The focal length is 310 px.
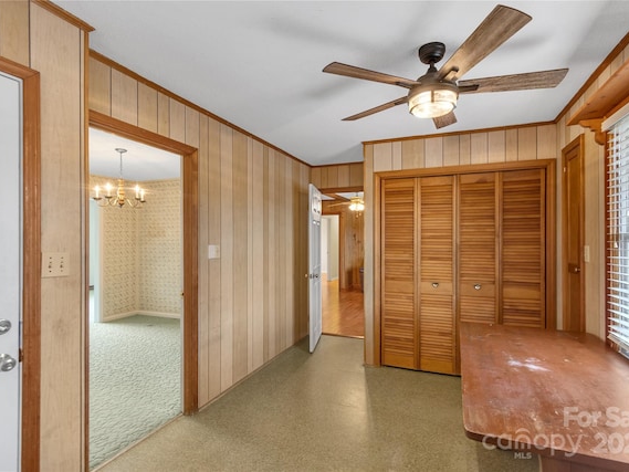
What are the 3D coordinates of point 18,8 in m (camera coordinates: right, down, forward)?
(-1.24, -0.95, 1.34)

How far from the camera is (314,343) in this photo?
387 centimetres

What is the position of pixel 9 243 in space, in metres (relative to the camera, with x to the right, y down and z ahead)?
(-1.23, 0.03, 1.29)

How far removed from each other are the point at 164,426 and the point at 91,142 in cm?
313

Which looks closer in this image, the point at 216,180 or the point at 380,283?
the point at 216,180

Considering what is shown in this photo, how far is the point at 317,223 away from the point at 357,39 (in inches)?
111

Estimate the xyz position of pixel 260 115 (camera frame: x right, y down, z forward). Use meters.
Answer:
(-0.45, -1.02, 2.64)

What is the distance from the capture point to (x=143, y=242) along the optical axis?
5.83 metres

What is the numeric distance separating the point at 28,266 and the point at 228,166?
5.78ft

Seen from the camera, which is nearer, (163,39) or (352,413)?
(163,39)

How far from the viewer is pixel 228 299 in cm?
286

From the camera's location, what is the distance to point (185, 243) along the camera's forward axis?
2469mm

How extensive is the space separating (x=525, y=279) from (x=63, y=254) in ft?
11.3

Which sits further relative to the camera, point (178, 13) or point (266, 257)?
point (266, 257)

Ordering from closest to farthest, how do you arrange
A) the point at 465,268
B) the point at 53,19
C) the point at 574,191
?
the point at 53,19
the point at 574,191
the point at 465,268

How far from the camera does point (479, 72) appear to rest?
1897 millimetres

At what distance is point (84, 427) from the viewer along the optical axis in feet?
5.10

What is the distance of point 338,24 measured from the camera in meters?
1.50

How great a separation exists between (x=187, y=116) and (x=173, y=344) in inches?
119

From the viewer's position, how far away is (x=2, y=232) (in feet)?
4.19

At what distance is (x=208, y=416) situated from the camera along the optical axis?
245 cm

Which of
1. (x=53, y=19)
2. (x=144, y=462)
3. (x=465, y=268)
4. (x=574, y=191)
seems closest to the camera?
(x=53, y=19)

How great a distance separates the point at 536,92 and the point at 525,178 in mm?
952
